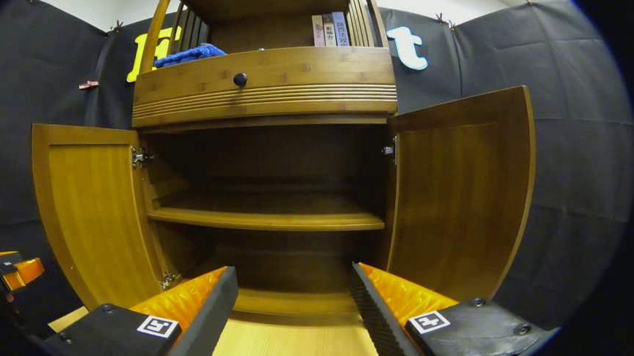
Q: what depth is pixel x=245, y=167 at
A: 79.2 centimetres
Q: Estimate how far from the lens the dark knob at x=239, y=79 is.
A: 36.4 centimetres
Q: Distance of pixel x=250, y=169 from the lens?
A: 79.5 centimetres
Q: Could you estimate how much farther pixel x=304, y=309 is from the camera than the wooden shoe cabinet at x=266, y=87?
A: 13.6 centimetres
